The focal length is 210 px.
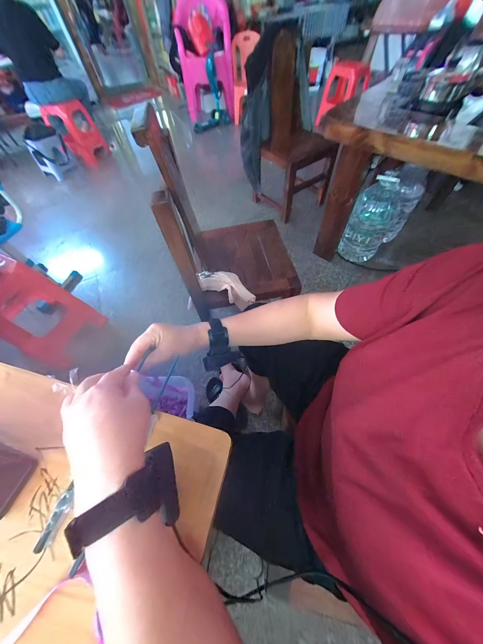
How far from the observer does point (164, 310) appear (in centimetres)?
128.3

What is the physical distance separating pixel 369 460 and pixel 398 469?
0.028 m

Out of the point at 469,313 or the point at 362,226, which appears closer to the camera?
the point at 469,313

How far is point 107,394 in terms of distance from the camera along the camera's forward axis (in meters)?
0.220

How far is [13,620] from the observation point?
0.652 feet

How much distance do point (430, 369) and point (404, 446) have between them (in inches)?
3.02

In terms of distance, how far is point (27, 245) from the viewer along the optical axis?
5.411ft

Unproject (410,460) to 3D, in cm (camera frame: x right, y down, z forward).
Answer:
(15.1, 12.4, 19.2)

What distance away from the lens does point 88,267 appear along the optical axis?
1.990 metres

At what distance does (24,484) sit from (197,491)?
20.6 centimetres

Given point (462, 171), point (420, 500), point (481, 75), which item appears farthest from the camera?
point (481, 75)

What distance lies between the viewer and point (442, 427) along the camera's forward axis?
0.180 meters

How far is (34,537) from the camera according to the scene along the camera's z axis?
0.746ft

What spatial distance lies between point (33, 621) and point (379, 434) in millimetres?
372

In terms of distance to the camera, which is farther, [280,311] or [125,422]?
[280,311]

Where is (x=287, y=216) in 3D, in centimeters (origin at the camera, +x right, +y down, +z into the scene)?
(34.6, -80.1, 162.4)

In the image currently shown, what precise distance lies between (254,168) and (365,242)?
96.1 cm

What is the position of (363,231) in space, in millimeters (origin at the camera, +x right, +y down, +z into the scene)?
(686, -511, 1203)

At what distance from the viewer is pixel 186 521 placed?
0.231m

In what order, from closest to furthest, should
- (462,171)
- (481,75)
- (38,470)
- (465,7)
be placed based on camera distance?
(38,470)
(462,171)
(481,75)
(465,7)

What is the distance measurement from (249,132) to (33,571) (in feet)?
5.787

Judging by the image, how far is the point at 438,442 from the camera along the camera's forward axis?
0.590ft

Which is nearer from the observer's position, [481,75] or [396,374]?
[396,374]
